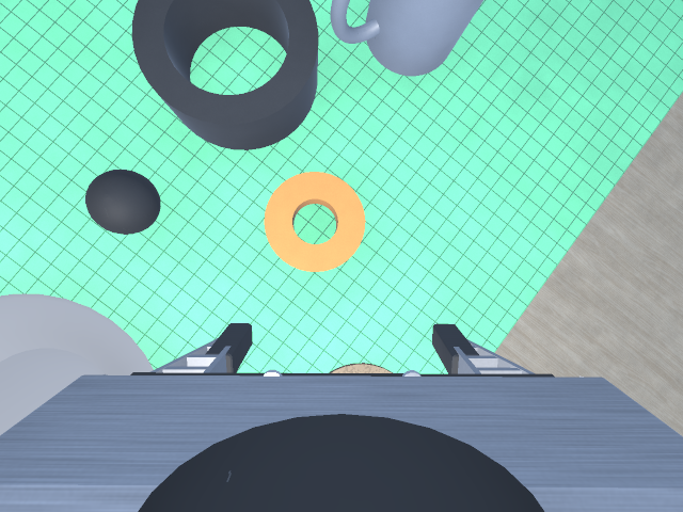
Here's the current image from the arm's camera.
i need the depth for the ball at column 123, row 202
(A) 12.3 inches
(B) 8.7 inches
B
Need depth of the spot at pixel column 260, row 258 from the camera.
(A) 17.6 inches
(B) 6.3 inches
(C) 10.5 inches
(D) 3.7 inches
C
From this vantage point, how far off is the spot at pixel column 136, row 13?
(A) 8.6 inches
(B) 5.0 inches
A
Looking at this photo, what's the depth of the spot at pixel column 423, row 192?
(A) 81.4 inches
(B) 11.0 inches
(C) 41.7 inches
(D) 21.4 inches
B
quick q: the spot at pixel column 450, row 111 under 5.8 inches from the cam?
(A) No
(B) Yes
A
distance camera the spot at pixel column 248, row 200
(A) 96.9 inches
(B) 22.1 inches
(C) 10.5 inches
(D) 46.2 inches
C
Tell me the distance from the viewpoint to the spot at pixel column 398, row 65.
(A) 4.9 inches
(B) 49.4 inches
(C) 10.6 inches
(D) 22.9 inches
C
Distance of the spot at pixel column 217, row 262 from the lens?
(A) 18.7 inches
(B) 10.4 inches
B
